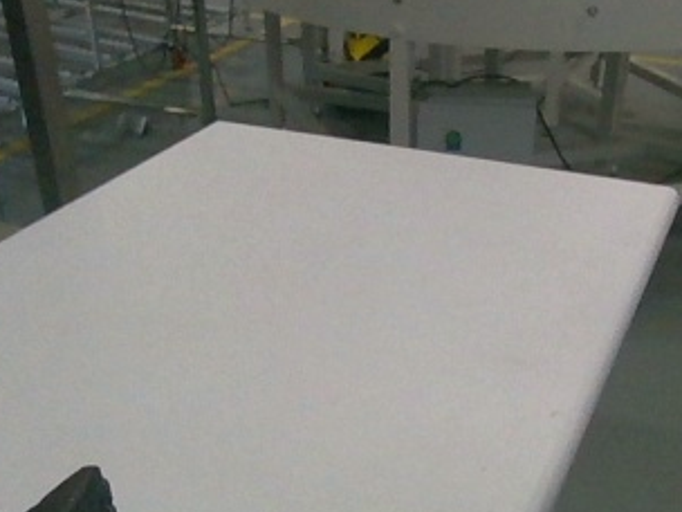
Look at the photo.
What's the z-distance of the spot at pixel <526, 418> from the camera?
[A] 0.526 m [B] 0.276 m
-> [A] 0.526 m
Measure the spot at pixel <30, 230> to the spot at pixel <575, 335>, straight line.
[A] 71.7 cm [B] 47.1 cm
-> [B] 47.1 cm
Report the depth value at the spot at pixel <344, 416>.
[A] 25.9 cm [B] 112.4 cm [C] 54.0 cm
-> [C] 54.0 cm
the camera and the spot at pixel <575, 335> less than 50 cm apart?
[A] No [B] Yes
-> [A] No
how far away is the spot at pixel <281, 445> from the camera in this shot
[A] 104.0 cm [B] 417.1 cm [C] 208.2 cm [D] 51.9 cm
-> [D] 51.9 cm
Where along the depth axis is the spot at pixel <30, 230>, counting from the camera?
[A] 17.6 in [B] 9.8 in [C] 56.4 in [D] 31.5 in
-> [D] 31.5 in
